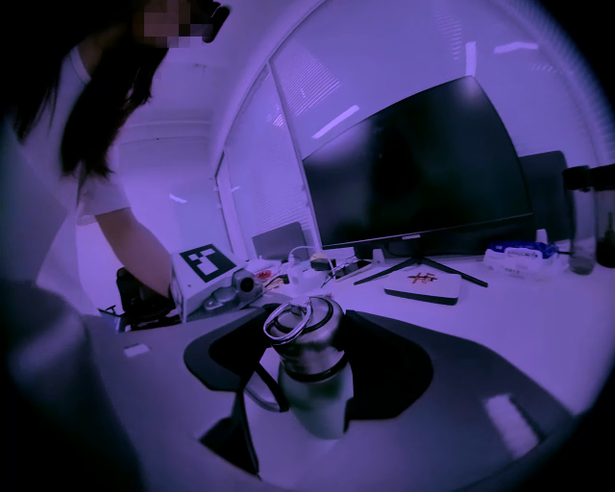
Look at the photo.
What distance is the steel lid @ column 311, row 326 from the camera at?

79 mm

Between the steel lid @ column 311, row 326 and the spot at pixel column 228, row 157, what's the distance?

2085 mm

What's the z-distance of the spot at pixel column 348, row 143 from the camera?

378 mm

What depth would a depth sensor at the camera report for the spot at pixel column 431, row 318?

178 mm

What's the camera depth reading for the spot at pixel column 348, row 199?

424 mm

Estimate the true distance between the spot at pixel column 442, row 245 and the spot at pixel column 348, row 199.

319 mm

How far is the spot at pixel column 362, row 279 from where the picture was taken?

400 mm

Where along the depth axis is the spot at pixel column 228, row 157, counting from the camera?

1539 mm

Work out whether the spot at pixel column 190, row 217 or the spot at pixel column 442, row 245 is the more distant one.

The spot at pixel column 190, row 217

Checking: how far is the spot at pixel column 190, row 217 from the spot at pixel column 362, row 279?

2710 mm

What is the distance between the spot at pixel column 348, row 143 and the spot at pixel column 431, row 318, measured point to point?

471 mm

